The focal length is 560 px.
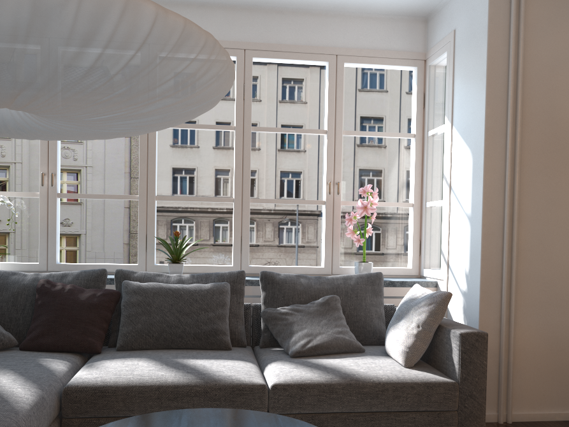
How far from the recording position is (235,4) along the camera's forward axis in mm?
4201

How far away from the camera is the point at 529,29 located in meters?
3.51

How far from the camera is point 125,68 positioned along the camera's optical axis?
55.3 inches

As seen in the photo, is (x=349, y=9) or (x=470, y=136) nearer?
(x=470, y=136)

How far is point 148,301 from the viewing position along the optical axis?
3275 millimetres

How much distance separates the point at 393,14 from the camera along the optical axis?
4.35 meters

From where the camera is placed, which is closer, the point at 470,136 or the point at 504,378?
the point at 504,378

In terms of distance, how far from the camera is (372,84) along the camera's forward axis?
54391mm

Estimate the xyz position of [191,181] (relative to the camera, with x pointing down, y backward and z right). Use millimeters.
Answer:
(-3279, -59207, -9750)

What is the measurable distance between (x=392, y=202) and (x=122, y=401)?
2.58m

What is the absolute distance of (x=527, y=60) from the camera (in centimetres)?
350

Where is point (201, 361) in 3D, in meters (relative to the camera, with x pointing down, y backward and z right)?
(0.78, -2.93, -0.44)

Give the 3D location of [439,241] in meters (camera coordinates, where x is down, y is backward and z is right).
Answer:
(1.40, -28.23, 7.72)

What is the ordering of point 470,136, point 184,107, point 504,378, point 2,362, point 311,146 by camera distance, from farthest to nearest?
point 311,146 > point 470,136 > point 504,378 > point 2,362 > point 184,107

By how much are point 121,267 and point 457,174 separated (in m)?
2.42

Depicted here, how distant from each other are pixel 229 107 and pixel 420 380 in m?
57.8

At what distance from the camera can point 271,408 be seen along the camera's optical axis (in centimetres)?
264

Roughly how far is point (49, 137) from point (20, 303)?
1.63 m

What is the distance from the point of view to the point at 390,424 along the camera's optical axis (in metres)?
2.71

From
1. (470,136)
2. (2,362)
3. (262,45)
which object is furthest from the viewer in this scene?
(262,45)

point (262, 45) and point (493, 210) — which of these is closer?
point (493, 210)

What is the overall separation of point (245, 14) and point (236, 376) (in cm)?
272

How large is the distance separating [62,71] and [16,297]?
2.35 metres
